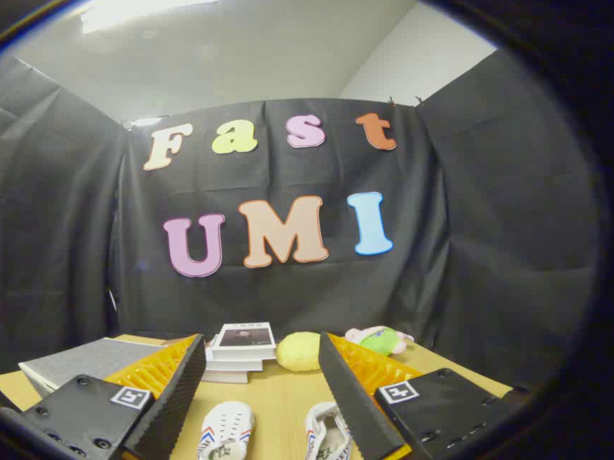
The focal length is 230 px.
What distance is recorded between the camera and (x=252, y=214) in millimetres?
1045

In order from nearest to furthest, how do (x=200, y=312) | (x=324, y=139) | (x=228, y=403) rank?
(x=228, y=403) < (x=200, y=312) < (x=324, y=139)

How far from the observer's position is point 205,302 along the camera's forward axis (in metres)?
0.936

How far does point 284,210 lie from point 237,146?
18.90 inches

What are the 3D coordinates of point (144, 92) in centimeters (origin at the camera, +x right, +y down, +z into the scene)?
(-99.4, -111.2, 100.0)

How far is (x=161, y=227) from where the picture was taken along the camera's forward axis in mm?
991

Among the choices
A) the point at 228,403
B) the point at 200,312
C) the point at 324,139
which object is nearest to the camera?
the point at 228,403

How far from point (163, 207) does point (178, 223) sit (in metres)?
0.140

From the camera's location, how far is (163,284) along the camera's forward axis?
0.921m

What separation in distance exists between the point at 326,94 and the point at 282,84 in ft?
1.282

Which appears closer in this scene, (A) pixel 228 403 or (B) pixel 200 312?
(A) pixel 228 403

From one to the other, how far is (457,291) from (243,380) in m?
0.992

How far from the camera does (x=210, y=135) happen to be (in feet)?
3.727

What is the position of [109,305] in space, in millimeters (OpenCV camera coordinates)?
(-948, 413, 775)

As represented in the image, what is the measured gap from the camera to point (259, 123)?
1.171m

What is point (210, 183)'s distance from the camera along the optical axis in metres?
1.068

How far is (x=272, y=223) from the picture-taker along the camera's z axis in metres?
1.041

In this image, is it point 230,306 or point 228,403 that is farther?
point 230,306

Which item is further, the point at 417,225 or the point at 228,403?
the point at 417,225

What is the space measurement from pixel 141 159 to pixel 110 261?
700 mm

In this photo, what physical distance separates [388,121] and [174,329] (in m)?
1.771

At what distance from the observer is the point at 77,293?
0.597 meters

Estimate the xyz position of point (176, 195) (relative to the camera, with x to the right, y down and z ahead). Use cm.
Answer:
(-64.8, -21.7, 104.0)
